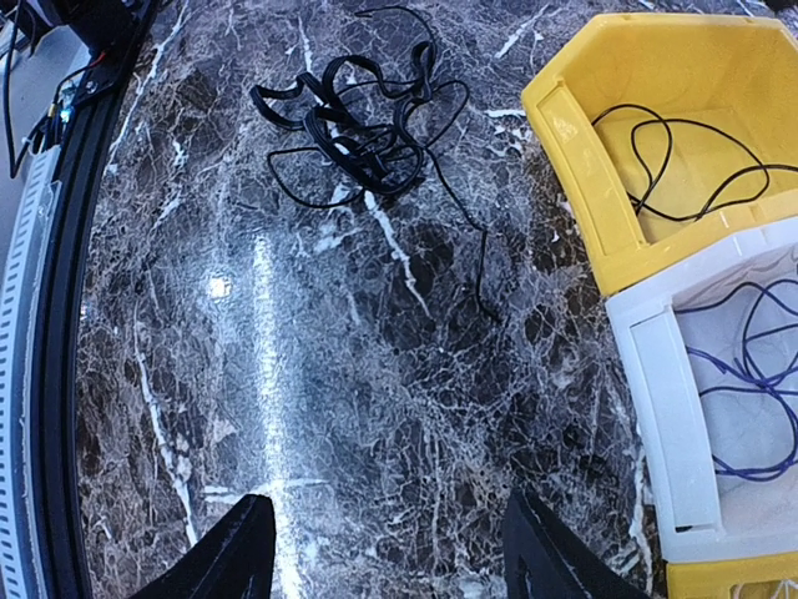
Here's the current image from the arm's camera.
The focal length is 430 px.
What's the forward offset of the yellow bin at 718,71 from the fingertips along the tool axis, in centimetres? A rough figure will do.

16 cm

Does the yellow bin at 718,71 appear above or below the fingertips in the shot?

above

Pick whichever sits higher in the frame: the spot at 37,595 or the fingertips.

the fingertips

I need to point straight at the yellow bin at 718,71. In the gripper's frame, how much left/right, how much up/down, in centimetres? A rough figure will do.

right by 20 cm and up by 13 cm

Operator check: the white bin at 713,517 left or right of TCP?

right

